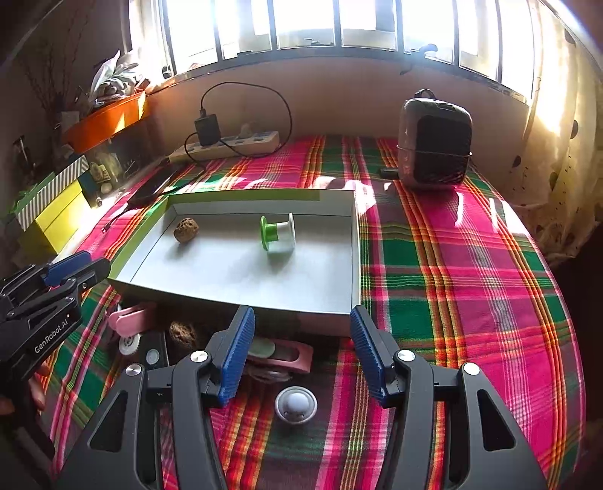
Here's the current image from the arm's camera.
- viewer distance to point (216, 187): 334 millimeters
- viewer distance to point (374, 196): 290 millimeters
- viewer distance to point (242, 182): 336 millimeters
- viewer distance to point (398, 296): 181 millimeters
- viewer distance to point (250, 93): 441 millimeters
